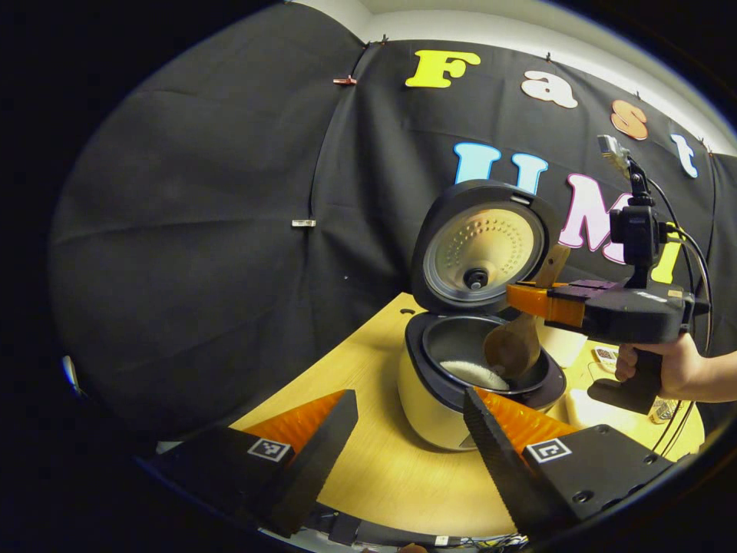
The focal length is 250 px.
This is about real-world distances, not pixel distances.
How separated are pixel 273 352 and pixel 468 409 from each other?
0.919 m

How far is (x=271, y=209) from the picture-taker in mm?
737

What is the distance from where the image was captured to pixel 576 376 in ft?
1.315

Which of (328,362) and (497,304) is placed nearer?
(497,304)

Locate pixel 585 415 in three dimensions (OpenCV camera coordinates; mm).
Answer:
(386, 299, 245)

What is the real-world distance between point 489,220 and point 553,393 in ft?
0.950

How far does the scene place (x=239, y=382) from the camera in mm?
749

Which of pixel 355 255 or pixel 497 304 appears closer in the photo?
pixel 497 304

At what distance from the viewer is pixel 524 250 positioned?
344 mm

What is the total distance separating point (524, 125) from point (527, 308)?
82.3 cm

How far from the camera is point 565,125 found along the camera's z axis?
489 millimetres

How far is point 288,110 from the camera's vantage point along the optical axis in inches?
24.04

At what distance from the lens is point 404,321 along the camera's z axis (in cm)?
66.7

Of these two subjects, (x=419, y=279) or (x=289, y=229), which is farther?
(x=289, y=229)

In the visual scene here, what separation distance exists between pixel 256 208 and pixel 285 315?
0.458 metres

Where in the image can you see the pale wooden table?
[384,468]

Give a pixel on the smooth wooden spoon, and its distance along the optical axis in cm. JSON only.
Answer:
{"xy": [513, 349], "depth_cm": 27.3}

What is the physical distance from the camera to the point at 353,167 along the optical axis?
0.842 meters

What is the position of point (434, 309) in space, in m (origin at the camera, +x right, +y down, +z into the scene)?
(0.111, 0.065, 0.405)
